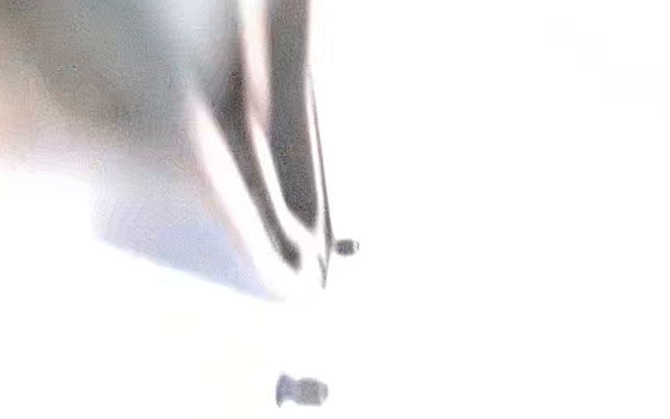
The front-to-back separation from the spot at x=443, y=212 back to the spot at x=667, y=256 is ninety-nine millimetres.
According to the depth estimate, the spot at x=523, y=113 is three hundred fifty-six millimetres from the camera.
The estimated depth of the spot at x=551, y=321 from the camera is three hundred forty-six millimetres.
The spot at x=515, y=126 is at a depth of three hundred fifty-one millimetres.
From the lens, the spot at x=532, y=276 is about three hundred forty-three millimetres away.
